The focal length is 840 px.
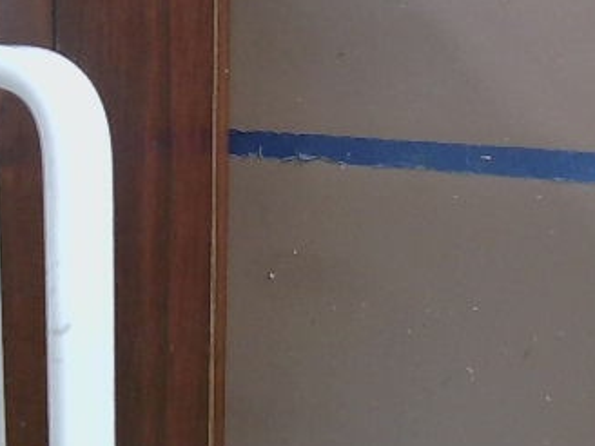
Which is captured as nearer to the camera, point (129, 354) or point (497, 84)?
point (129, 354)

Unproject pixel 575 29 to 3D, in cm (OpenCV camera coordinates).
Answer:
(8.5, -6.0, 27.0)

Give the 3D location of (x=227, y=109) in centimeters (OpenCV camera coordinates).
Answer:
(-2.5, -4.1, 30.3)

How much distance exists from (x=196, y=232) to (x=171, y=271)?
2.2 centimetres

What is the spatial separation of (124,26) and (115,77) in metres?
0.015

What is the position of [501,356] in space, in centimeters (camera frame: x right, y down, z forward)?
(6.8, 4.5, 29.1)

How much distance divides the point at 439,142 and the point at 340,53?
45 millimetres

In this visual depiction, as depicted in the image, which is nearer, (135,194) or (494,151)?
(135,194)

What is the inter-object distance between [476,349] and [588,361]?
1.37 inches

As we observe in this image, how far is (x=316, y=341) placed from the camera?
30.9 centimetres

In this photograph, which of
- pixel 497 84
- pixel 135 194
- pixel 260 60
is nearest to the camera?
pixel 135 194

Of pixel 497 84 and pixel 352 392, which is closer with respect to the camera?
pixel 497 84

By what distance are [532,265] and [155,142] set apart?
0.129 meters

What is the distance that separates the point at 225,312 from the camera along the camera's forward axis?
0.316 m

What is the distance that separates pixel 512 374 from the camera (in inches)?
11.45

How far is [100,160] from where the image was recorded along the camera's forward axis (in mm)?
144

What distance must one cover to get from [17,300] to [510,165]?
0.547 ft

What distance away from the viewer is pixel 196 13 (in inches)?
10.63

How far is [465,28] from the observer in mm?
279

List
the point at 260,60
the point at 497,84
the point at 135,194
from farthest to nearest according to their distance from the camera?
the point at 260,60 > the point at 497,84 > the point at 135,194

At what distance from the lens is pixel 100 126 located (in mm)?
145

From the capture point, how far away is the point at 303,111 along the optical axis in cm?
29.8

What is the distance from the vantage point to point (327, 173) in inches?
11.77
